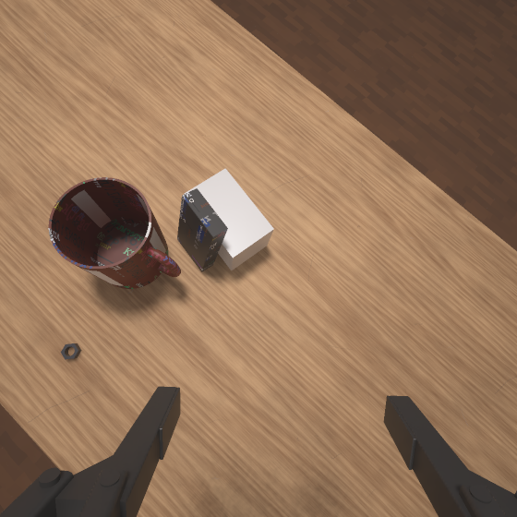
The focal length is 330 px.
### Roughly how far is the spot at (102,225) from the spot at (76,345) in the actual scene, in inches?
5

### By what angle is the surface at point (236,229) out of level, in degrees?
0

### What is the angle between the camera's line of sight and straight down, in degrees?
17

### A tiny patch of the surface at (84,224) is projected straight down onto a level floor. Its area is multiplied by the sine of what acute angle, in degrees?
1

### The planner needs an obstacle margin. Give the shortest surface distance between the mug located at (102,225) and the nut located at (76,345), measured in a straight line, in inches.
3

